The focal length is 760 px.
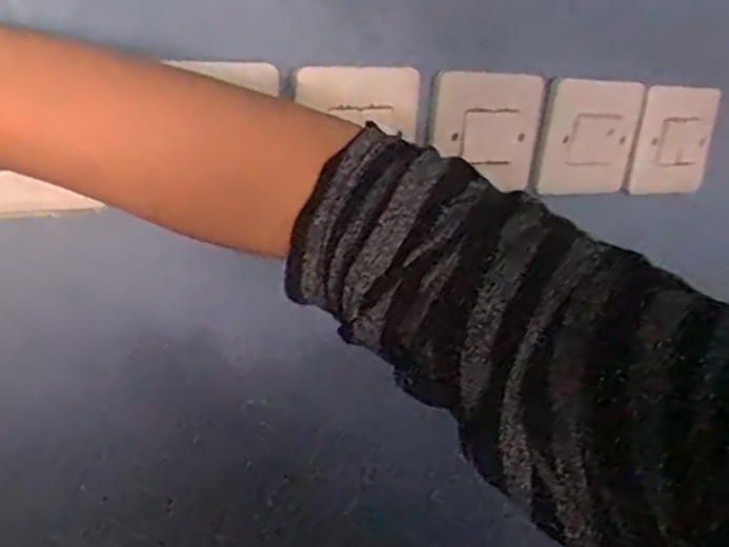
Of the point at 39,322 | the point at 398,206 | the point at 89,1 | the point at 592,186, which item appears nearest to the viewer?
the point at 398,206

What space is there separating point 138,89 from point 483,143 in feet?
0.845

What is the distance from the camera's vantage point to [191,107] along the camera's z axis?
0.988 ft

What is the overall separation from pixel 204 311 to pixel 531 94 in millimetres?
250

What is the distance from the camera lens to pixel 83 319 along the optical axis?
0.420 metres

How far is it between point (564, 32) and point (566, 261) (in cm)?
28.2

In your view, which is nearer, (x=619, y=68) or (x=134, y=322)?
(x=134, y=322)

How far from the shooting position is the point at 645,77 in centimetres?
58.2

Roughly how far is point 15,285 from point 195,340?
0.324 feet

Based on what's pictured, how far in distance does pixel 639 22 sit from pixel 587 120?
0.070m

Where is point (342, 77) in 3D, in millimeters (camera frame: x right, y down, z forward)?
(-13, -112, 435)

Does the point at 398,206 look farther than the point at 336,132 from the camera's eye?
No

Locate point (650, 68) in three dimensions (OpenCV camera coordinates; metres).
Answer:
(0.214, -0.153, 0.569)

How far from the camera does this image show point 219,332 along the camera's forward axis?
1.426ft

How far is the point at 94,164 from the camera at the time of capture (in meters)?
0.306

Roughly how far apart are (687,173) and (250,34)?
1.130 ft

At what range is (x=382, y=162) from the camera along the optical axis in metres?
0.319

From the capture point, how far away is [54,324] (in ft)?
1.367

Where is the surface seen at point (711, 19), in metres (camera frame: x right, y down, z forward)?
(0.233, -0.170, 0.511)

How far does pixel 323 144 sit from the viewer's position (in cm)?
32.0

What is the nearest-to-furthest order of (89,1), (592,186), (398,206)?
(398,206), (89,1), (592,186)

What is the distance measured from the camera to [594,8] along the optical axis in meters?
0.482

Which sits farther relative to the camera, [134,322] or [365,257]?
[134,322]
